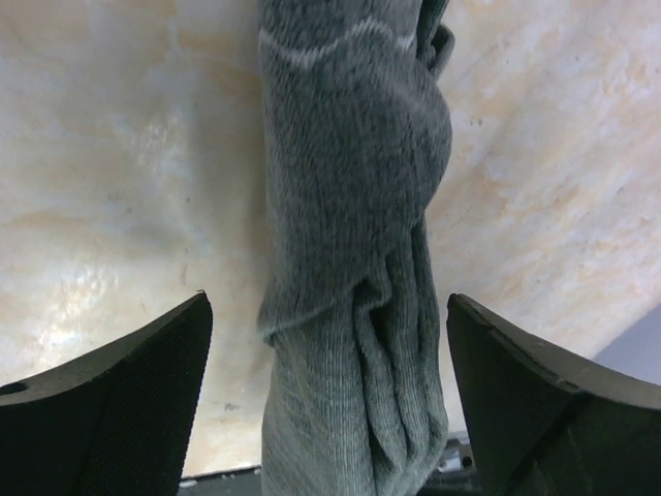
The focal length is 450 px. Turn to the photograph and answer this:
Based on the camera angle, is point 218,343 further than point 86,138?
Yes

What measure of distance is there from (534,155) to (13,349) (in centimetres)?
23.9

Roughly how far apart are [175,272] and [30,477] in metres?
0.110

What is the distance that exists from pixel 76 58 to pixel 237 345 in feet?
0.476

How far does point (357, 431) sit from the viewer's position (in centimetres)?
13.0

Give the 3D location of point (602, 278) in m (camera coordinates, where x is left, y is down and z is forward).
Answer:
(-0.245, 0.027, 0.399)

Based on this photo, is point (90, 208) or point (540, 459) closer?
point (540, 459)

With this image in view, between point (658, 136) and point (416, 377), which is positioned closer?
point (416, 377)

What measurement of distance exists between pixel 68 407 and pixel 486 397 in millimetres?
91

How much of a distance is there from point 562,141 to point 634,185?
11.5 cm

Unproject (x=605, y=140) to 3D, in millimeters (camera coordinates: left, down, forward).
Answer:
(-150, -59, 241)

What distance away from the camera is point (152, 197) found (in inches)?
5.57

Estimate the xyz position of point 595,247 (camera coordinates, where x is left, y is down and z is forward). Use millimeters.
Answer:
(-202, 0, 339)

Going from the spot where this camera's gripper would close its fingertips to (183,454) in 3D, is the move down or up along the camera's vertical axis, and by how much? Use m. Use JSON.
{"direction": "down", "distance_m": 0.037}

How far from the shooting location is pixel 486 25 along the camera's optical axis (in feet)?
0.507

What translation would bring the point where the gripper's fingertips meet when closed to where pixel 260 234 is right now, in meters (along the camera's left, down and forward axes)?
(0.027, -0.025, 0.025)

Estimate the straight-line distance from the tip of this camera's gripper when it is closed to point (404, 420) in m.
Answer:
0.042

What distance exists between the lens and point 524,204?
24.8 cm

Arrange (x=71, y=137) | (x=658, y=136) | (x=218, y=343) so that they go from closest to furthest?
(x=71, y=137), (x=218, y=343), (x=658, y=136)

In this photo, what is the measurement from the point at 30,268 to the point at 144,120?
0.061 m

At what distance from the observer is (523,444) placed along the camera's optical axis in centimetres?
9.1

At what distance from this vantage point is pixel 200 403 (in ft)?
0.781

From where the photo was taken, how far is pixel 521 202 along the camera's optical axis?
0.245 metres

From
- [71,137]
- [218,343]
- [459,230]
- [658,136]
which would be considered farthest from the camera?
[658,136]

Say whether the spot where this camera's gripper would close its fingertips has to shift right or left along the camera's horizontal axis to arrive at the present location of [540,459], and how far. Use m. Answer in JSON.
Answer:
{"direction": "right", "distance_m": 0.040}

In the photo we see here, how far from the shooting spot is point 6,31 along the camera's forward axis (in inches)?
3.83

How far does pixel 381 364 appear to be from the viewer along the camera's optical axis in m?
0.124
